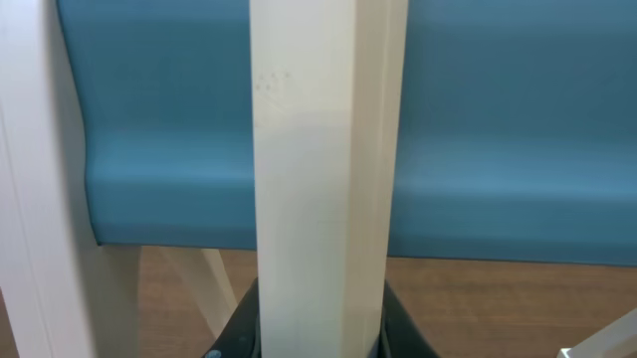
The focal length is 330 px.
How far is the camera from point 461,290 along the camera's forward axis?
1.124 feet

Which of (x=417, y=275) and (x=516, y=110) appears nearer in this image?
(x=516, y=110)

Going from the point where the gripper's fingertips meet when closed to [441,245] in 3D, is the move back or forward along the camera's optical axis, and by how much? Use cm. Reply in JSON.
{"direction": "back", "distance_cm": 2.5}

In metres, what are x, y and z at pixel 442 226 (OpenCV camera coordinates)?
(0.029, 0.010, 0.074)

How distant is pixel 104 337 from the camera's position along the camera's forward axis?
9.0 cm

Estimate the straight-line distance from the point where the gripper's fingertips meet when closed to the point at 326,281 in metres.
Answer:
0.041

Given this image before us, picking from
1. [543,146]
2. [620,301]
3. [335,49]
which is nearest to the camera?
[335,49]

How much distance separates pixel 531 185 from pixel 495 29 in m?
0.034

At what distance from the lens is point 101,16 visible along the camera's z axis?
0.224ft

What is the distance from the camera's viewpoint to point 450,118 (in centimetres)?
7.1

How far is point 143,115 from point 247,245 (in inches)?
1.50

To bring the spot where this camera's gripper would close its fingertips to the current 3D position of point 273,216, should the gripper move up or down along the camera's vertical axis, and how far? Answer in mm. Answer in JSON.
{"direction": "up", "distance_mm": 24}

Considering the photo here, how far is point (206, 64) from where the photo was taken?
69 mm

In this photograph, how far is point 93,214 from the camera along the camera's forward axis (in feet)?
0.261

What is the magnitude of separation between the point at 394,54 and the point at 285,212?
34 mm

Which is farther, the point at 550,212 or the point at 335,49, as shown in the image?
the point at 550,212

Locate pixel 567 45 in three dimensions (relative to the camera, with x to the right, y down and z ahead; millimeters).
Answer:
(51, -28, 66)

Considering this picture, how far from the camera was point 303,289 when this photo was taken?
61 millimetres

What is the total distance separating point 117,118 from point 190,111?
0.70 inches

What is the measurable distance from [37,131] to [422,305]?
1.096ft

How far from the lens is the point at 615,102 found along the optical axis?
0.068 metres

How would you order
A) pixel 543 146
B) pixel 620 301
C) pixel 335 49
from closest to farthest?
1. pixel 335 49
2. pixel 543 146
3. pixel 620 301

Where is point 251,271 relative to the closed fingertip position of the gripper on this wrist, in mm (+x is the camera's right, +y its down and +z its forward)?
(-73, 71, 262)

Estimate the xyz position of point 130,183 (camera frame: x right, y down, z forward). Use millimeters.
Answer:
(-43, 1, 76)

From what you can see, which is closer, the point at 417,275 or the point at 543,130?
the point at 543,130

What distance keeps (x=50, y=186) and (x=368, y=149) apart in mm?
71

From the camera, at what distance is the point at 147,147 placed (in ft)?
0.249
